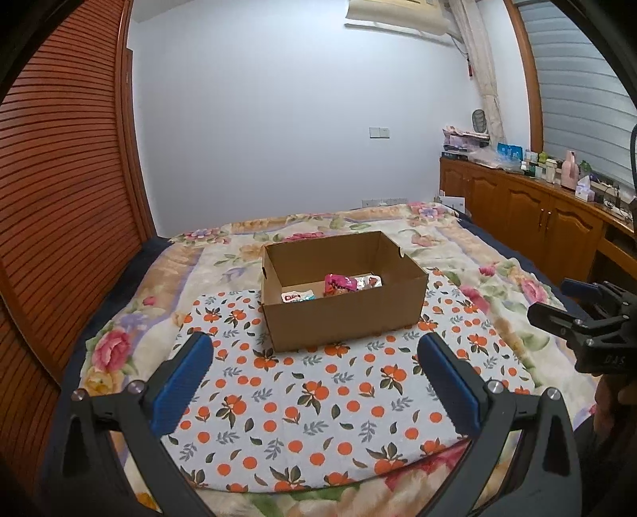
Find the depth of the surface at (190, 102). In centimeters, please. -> about 139.4 centimeters
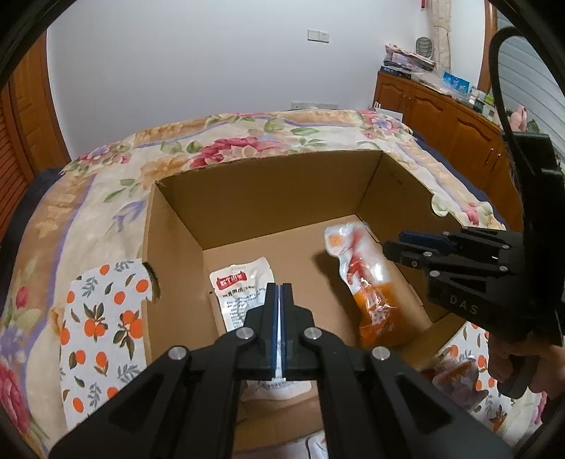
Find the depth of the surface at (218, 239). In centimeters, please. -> about 29.1 centimeters
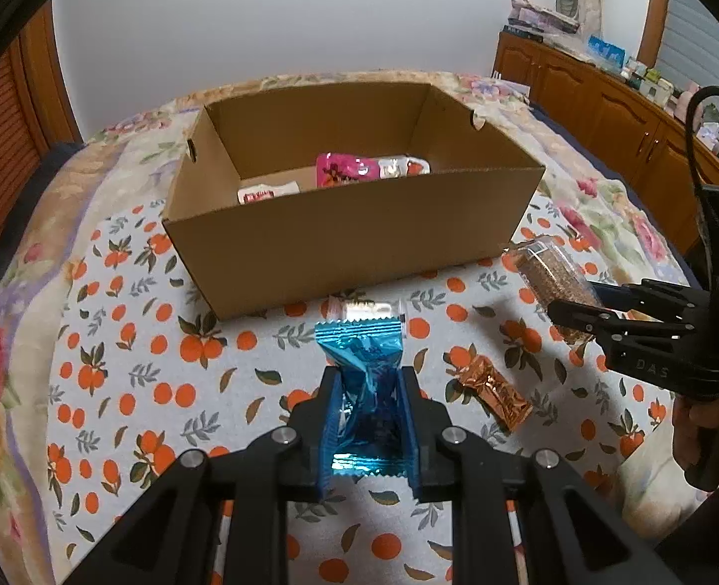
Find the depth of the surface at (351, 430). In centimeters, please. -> about 11.0 centimeters
